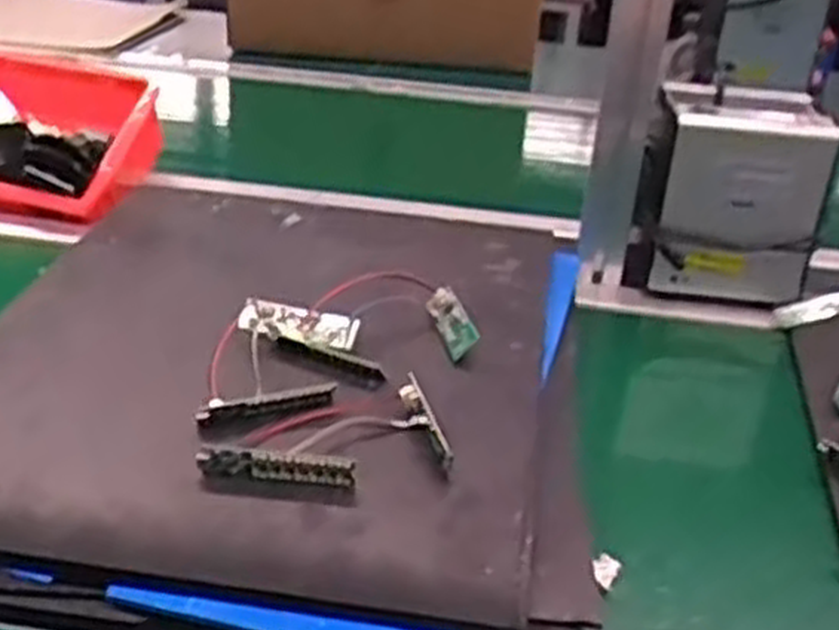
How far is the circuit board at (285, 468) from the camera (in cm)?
55.4
